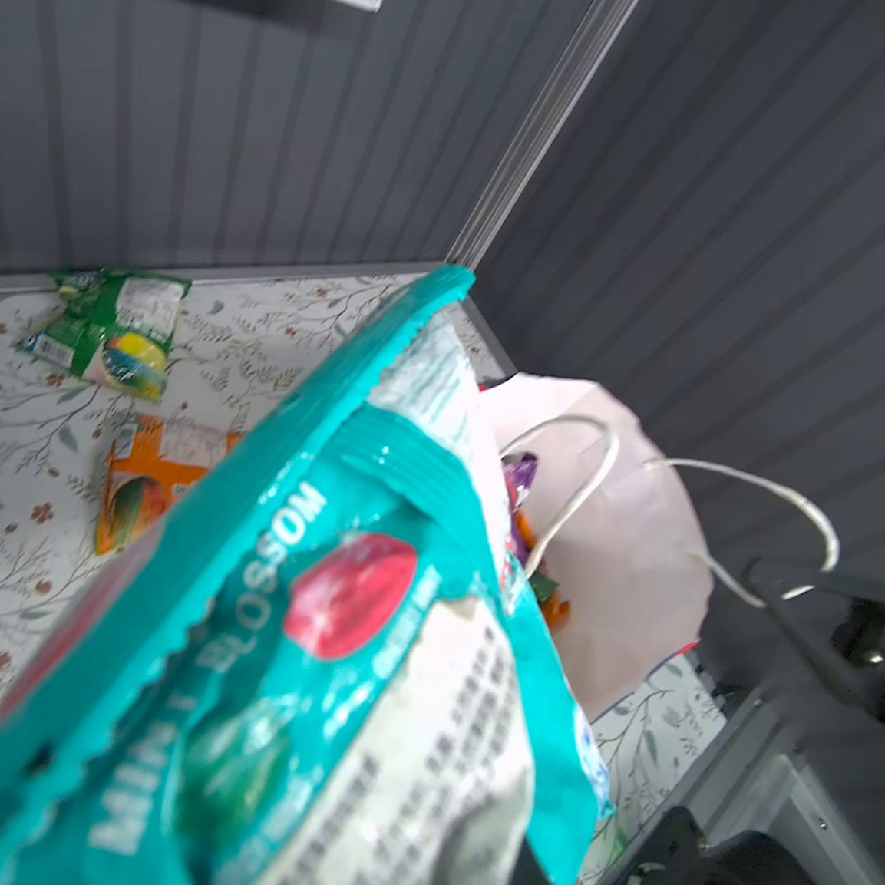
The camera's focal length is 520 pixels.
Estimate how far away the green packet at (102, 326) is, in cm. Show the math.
True size ≈ 11.8 cm
Edges: (90, 379), (117, 267)
Size in pixels = √((117 − 90)² + (379 − 267)²) = 115 px
Distance from the camera = focal length × true size / size in pixels = 520 × 11.8 / 115 = 53.4 cm
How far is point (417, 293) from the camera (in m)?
0.100
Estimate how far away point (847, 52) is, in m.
0.484
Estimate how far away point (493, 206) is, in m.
0.832
